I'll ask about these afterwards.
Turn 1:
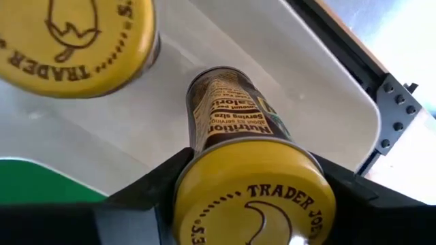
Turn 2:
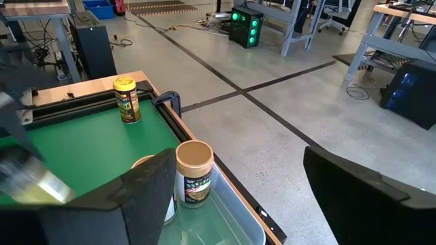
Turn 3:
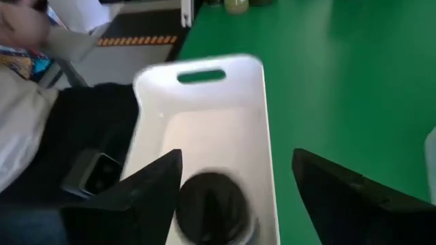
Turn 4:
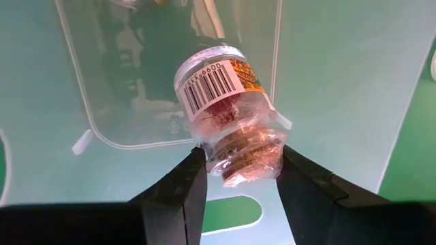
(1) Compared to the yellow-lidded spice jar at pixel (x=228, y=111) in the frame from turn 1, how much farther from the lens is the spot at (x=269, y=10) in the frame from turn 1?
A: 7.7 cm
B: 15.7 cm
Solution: A
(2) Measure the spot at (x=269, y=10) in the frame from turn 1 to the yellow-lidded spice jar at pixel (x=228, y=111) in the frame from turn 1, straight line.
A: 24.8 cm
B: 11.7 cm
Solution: B
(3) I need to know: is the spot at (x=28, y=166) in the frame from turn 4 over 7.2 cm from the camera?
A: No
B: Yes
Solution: B
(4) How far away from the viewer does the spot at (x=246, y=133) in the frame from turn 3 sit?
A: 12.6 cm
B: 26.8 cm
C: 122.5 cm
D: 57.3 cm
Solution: B
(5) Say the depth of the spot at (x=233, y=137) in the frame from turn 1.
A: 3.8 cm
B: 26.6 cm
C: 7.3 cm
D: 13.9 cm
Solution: C
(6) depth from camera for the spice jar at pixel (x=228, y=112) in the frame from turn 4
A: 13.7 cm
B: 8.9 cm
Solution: B
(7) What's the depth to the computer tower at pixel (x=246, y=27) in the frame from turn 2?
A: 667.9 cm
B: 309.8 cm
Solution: B
